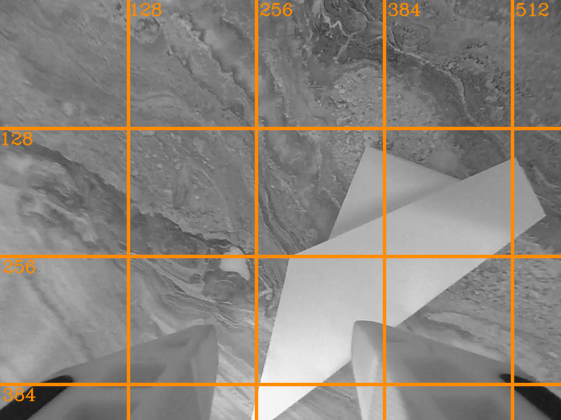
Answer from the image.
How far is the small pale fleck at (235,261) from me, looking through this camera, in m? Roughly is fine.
Approximately 0.21 m.
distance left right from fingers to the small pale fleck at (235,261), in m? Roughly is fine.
Left 0.03 m.
